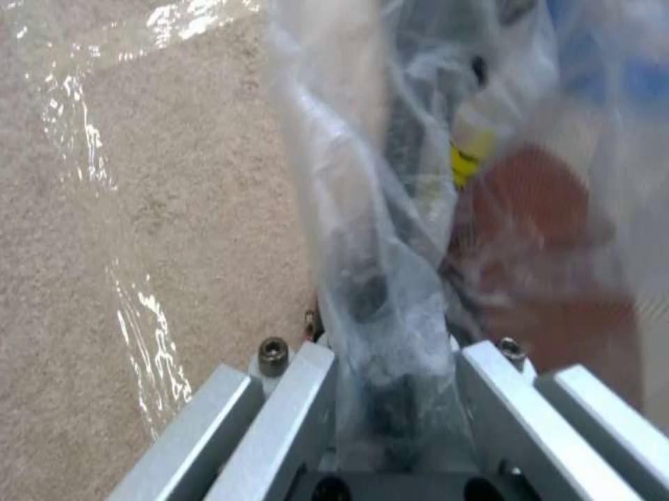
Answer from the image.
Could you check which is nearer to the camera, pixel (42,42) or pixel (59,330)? Pixel (59,330).
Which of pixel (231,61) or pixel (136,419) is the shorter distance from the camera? Pixel (136,419).
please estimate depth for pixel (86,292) 0.302 metres.
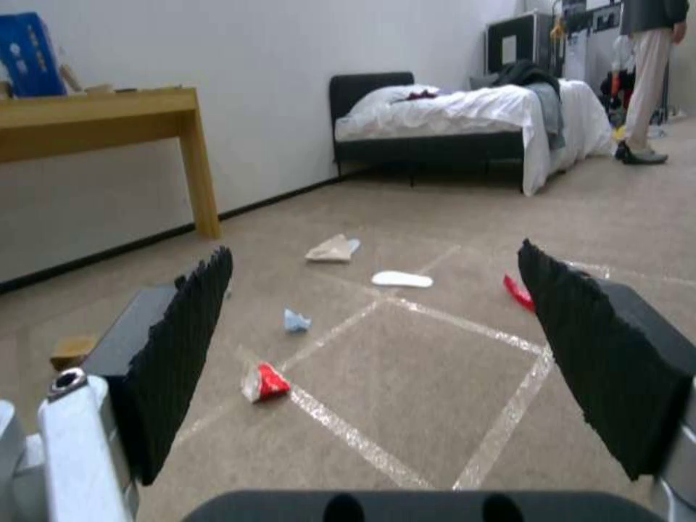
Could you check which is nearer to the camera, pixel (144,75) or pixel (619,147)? Pixel (144,75).
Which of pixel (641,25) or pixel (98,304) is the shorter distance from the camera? Pixel (98,304).
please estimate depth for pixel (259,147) 3.158 metres.
